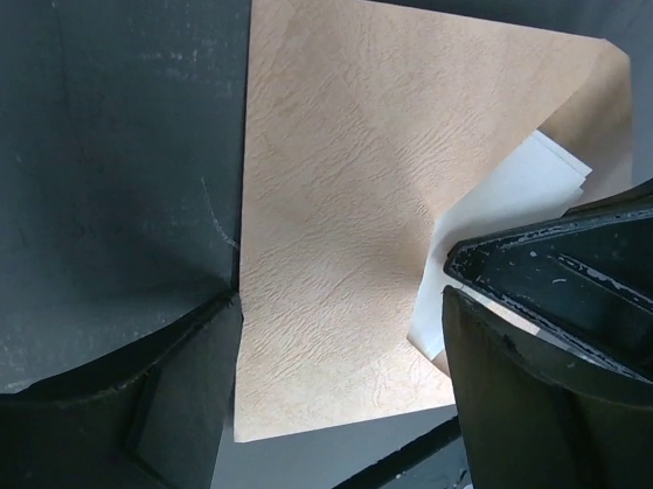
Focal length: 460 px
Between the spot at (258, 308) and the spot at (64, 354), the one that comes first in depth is the spot at (64, 354).
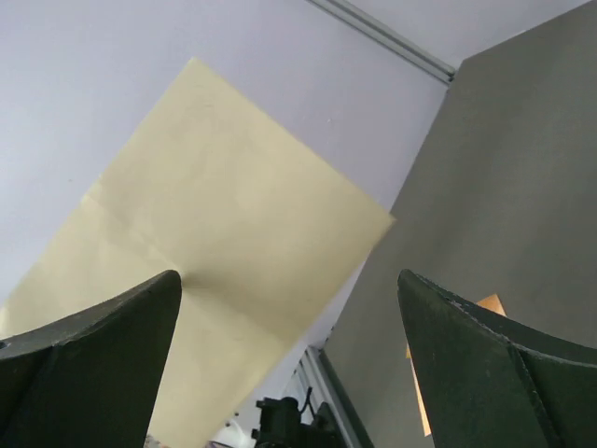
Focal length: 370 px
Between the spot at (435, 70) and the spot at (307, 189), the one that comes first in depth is the spot at (307, 189).
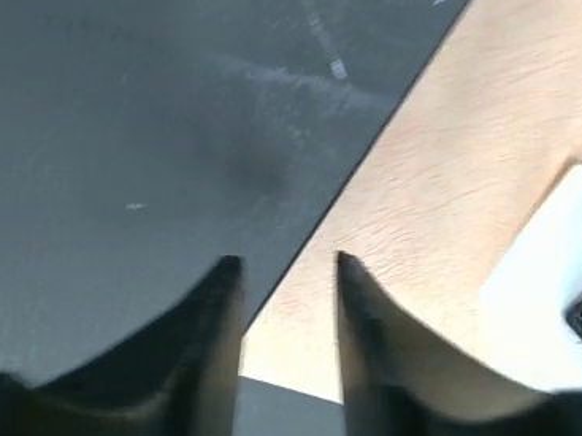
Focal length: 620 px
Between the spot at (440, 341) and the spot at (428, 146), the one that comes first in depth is the spot at (440, 341).
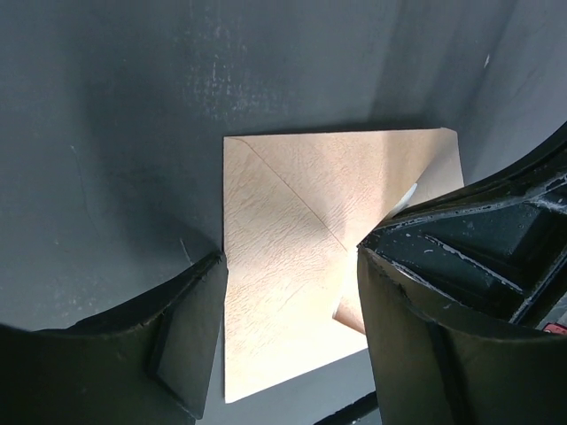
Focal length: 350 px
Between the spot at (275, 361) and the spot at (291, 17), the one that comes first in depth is the spot at (291, 17).
